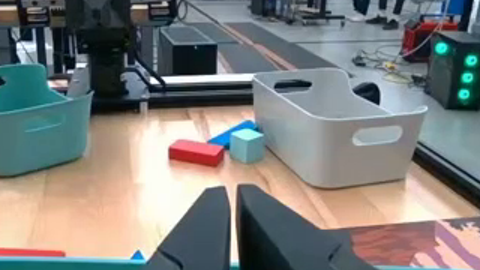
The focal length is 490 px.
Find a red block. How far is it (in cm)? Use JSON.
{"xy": [188, 150], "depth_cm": 57.4}
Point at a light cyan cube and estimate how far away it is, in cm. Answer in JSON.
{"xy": [245, 140], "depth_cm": 56.5}
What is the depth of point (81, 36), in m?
0.709
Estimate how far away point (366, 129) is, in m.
0.513
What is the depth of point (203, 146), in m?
0.583
